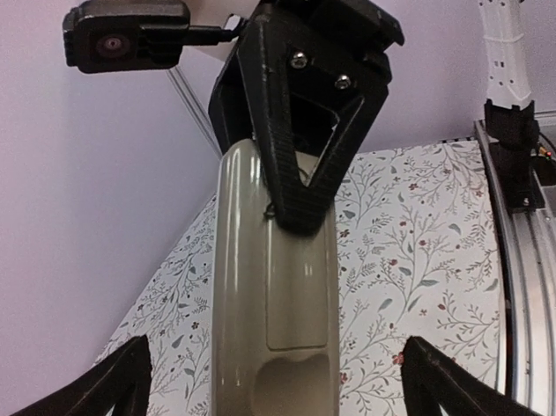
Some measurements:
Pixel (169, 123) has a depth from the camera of 78.4 centimetres.
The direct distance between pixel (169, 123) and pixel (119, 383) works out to 81.2 centimetres.
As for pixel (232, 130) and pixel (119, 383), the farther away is pixel (232, 130).
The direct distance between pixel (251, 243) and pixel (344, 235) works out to 44.2 centimetres.
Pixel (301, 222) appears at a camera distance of 10.0 centimetres.
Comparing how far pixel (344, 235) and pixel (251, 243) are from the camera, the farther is pixel (344, 235).
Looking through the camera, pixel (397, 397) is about 27.7 centimetres away.
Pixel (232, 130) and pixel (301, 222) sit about 5.9 centimetres from each other.
